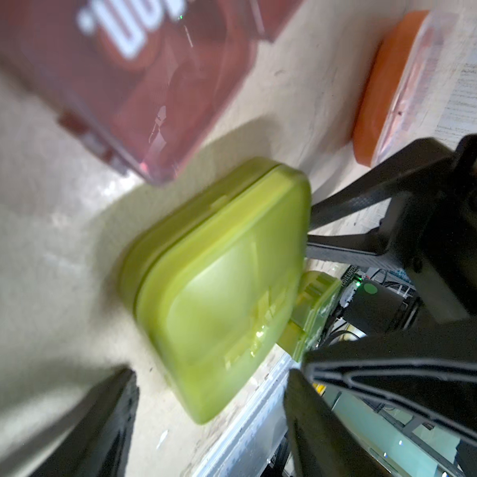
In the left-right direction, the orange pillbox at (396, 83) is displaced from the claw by 3.4 inches right.
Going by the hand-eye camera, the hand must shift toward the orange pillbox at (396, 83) up.
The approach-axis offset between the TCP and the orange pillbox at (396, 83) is 3.0 inches.
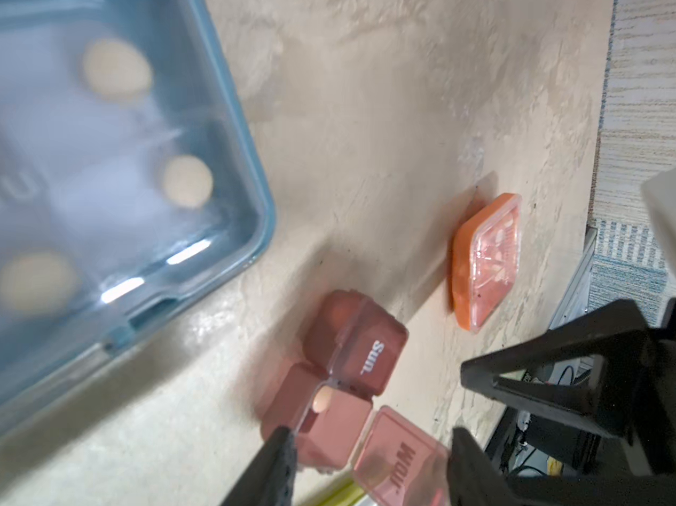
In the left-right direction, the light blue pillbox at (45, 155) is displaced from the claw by 2.4 inches left.
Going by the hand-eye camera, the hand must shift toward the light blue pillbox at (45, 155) up.
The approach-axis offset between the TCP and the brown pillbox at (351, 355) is 1.3 inches.
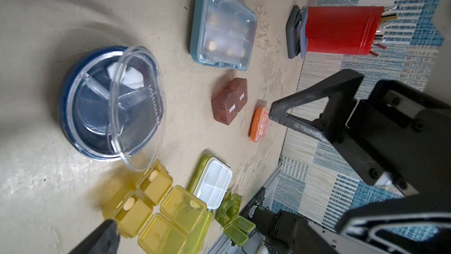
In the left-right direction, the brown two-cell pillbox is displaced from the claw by 1.1 inches right.
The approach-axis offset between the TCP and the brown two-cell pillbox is 6.4 inches.
